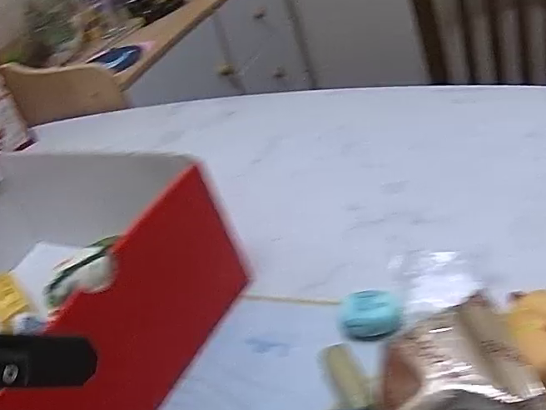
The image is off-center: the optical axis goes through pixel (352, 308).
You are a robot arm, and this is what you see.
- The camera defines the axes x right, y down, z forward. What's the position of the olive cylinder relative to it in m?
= [0.007, 0.054, 0.351]
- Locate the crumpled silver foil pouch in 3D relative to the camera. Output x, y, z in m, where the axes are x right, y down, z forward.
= [0.058, 0.047, 0.301]
